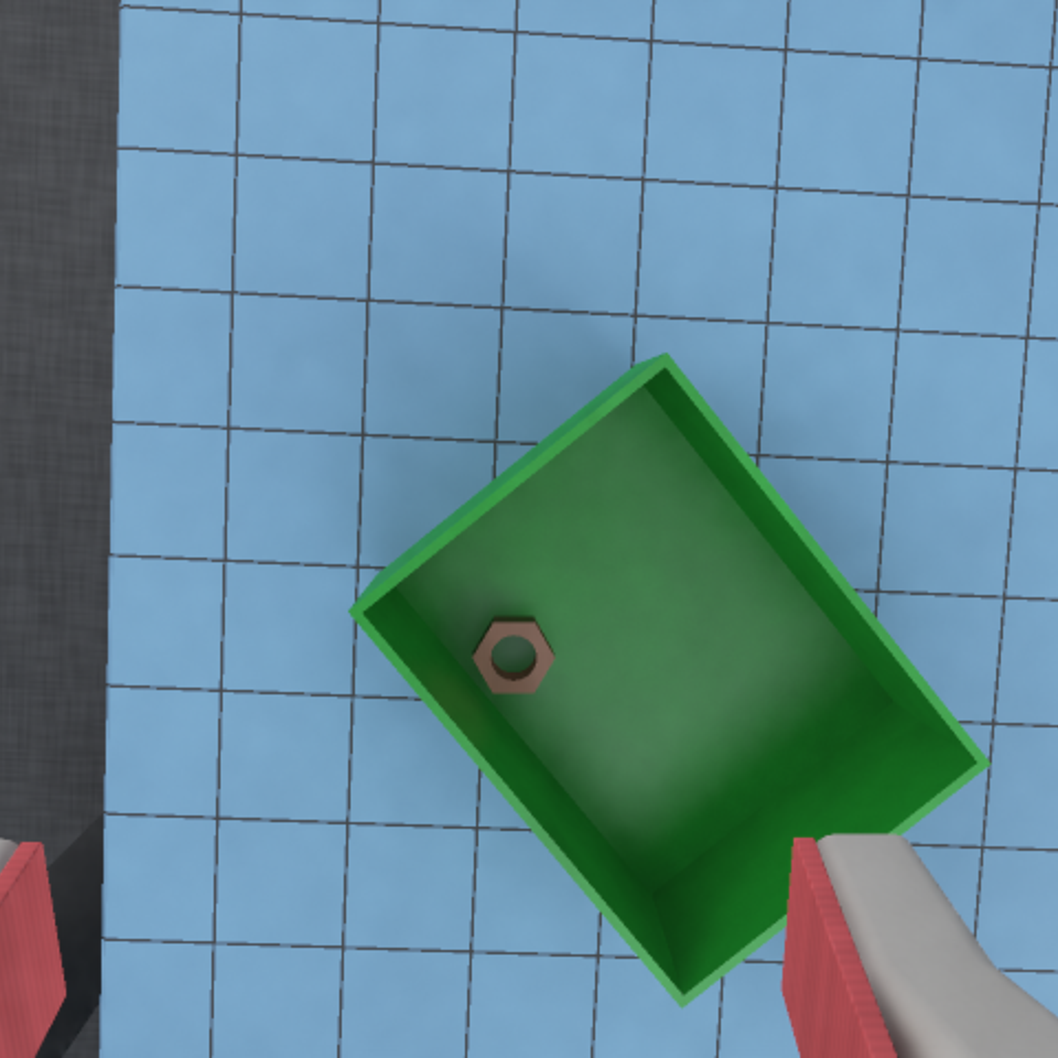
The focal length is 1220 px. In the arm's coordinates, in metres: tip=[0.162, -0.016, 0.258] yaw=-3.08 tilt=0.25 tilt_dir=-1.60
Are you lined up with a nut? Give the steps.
Nut: at (514, 679)
Spot straight below the gripper: (482, 541)
Offset right in the image: about 0.011 m
Offset up in the image: about -0.049 m
Image right, in the arm's axes = (cos(yaw), sin(yaw)) = (cos(-3.08), sin(-3.08)) = (-0.998, -0.062)
Image up, in the arm's axes = (-sin(yaw), cos(yaw)) = (0.062, -0.998)
Move = offset right * image right + offset up * image up = 0.011 * (-0.998, -0.062) + (-0.049) * (0.062, -0.998) = (-0.014, 0.048) m
New position = tip + move = (0.162, -0.016) + (-0.014, 0.048) = (0.148, 0.032) m
Distance to move = sqrt((-0.014)^2 + 0.048^2) = 0.050 m
Lined up (within 0.02 m)? 0.050 >= 0.02, so no
